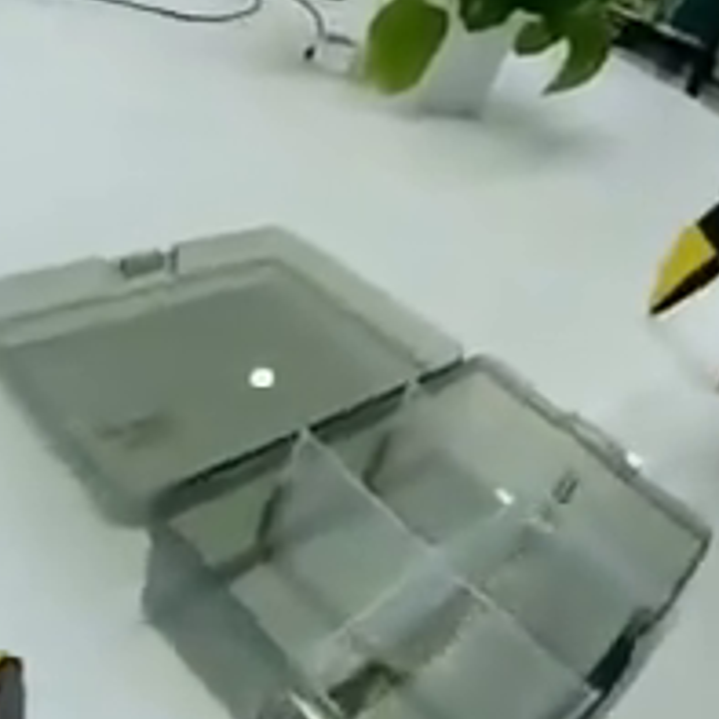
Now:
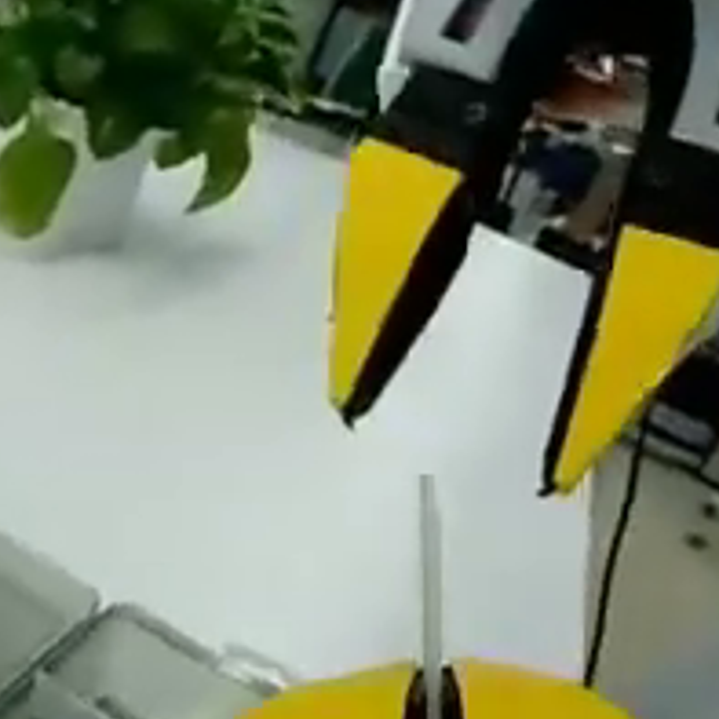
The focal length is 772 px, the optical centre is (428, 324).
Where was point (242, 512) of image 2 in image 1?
[577, 341]
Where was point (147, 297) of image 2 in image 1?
[500, 161]
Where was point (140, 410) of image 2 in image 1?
[493, 245]
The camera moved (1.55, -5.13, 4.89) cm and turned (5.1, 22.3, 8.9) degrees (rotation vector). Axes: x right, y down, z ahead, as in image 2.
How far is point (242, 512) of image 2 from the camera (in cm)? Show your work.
Match in image 1: (577, 341)
Lens distortion: too large to triangulate
Depth ≈ 39.8 cm
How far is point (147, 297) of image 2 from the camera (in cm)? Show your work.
Match in image 1: (500, 161)
Lens distortion: too large to triangulate
Depth ≈ 61.1 cm
